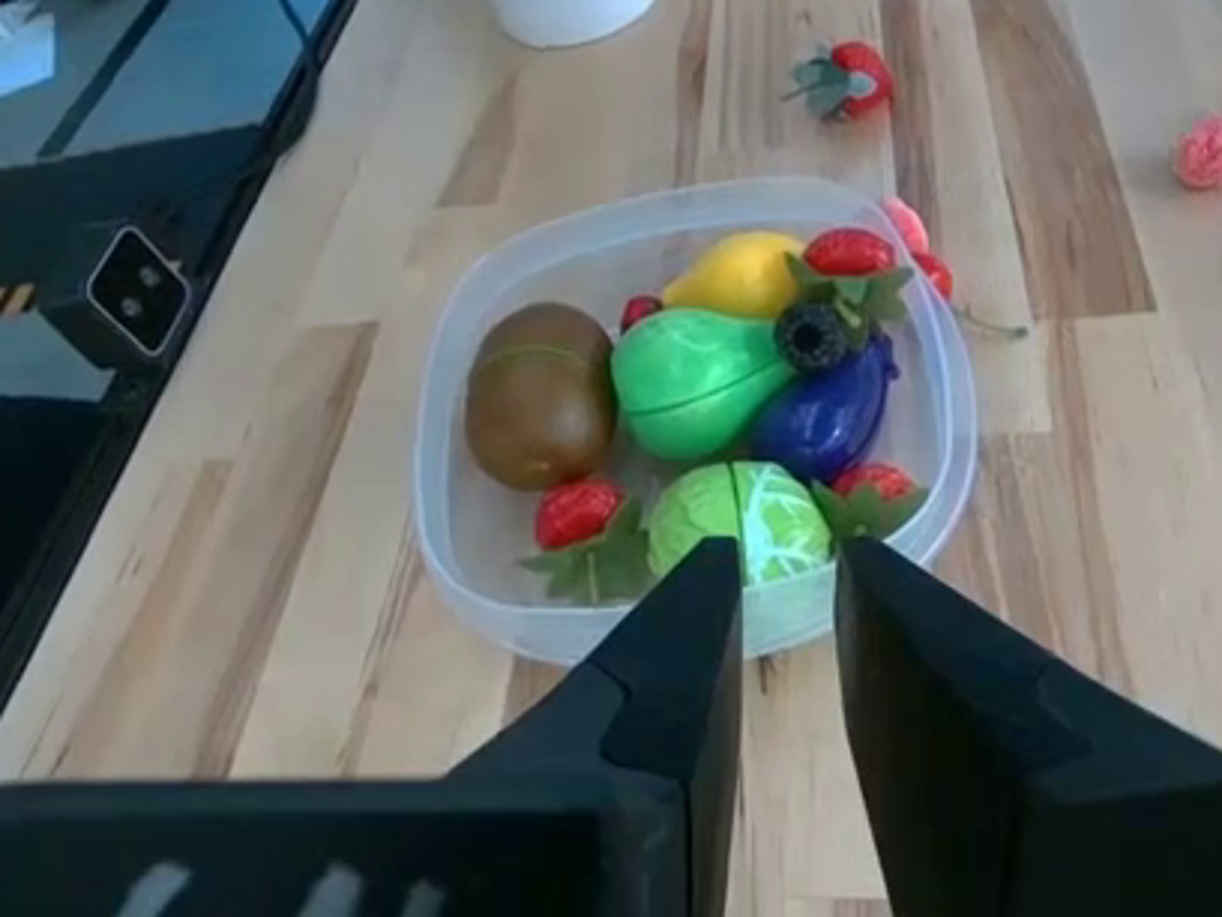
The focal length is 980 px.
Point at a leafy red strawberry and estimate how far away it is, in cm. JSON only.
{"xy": [846, 82], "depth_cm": 42.4}
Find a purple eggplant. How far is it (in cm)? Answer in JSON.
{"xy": [813, 436], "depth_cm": 28.1}
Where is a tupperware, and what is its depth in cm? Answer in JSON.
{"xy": [606, 256], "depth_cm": 40.2}
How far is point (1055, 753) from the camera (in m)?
0.06
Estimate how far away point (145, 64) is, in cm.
230.8
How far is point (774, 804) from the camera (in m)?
0.27
